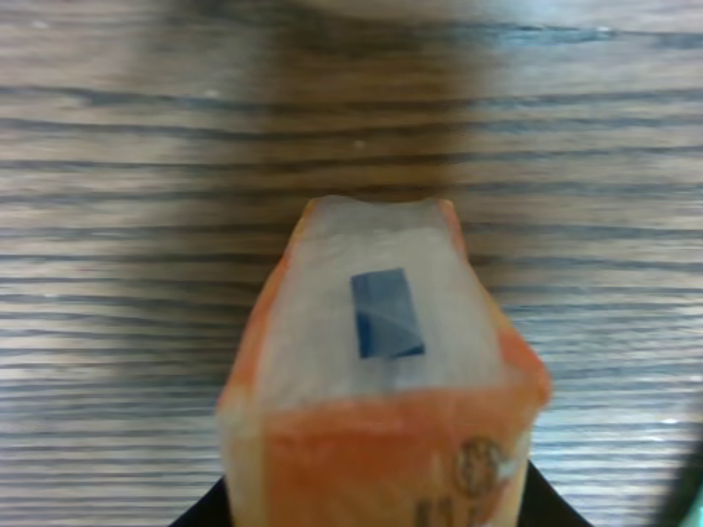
The straight-line distance between the orange packet at column 381, row 365 and point column 423, row 114 is 40 millimeters.
The orange packet at column 381, row 365 lies at roughly 54 millimeters from the camera.
The real-world distance between point column 50, row 268 and point column 595, row 387 is approximately 104 millimeters.
From point column 117, row 400 to point column 443, row 125 it is 82 millimeters.
